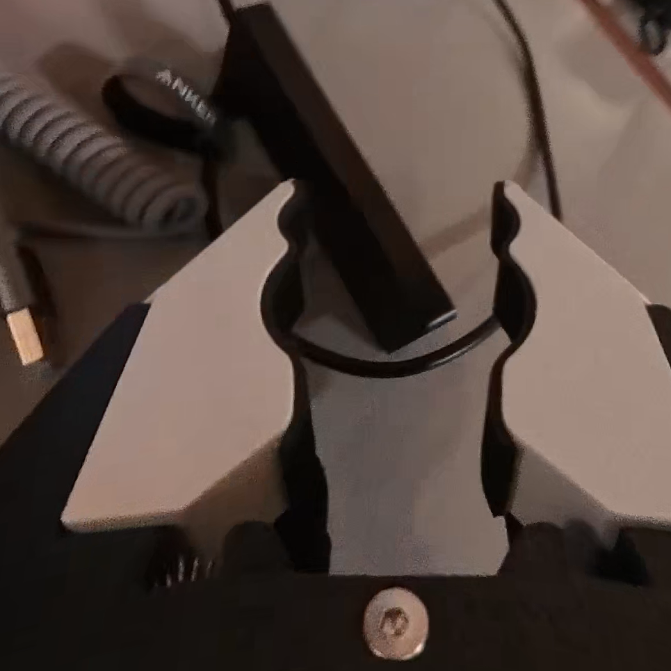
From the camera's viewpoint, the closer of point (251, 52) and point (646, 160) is point (251, 52).
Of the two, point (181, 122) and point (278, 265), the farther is point (181, 122).
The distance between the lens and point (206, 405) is 8.1 cm.
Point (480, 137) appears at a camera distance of 21.3 cm.
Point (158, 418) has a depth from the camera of 8.0 cm.
